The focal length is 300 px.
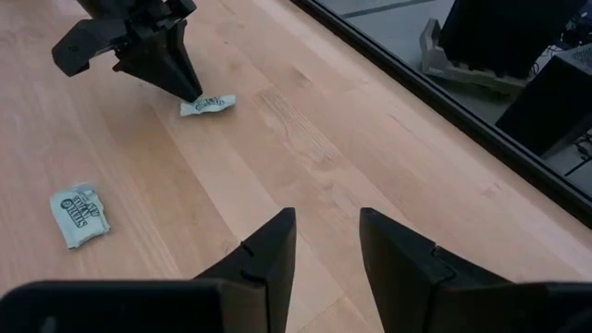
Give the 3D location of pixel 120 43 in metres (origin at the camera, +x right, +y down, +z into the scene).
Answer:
(-0.154, -0.109, 0.258)

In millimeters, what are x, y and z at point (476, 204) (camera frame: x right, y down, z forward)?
(181, 36, 300)

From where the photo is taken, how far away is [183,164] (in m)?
0.284

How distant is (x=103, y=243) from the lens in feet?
0.750

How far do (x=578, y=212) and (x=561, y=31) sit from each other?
2.015 meters

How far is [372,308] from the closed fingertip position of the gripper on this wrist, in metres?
0.153

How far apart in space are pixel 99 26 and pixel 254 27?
0.877ft

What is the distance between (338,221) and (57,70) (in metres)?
0.359

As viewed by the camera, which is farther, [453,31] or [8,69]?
[453,31]

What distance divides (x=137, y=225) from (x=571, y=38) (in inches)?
99.64

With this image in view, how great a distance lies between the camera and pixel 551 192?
0.317 metres

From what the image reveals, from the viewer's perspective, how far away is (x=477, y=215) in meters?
0.293

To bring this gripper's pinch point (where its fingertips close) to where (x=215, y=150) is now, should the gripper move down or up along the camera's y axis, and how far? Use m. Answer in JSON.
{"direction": "up", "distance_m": 0.037}

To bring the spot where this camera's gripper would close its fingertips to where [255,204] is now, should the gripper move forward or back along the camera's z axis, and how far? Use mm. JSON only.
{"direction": "forward", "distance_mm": 159}

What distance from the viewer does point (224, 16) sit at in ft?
1.538

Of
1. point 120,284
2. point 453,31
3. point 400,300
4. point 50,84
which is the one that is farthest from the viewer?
point 453,31

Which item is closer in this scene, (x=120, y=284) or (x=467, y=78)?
(x=120, y=284)

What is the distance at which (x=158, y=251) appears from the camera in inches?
9.09

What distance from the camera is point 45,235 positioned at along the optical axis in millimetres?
226

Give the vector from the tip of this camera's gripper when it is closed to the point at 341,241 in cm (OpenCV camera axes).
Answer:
(2.8, 4.4, 14.7)

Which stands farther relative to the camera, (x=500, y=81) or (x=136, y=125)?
(x=500, y=81)

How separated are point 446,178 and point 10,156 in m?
0.417

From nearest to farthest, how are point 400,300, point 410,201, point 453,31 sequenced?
point 400,300 < point 410,201 < point 453,31

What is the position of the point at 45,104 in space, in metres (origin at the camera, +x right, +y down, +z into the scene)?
(-0.259, -0.066, 0.306)

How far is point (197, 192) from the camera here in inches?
10.52

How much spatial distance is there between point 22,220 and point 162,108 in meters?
0.157

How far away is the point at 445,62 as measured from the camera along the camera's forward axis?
6.134 feet
